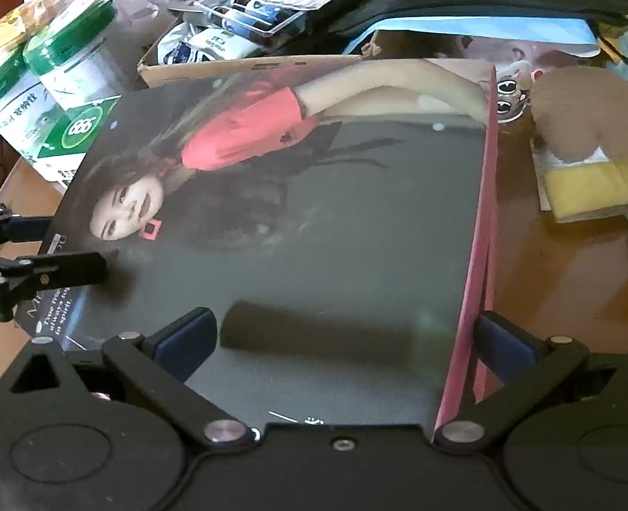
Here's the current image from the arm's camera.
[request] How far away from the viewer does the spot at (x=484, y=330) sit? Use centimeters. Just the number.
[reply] 11
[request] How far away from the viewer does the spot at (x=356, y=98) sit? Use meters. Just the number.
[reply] 0.17
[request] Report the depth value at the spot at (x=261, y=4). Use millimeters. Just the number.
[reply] 258
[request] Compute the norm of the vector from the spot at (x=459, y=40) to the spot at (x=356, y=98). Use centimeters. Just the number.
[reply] 24
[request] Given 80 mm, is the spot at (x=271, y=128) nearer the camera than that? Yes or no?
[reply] No.
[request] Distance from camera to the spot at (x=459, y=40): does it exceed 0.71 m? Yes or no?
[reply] No.
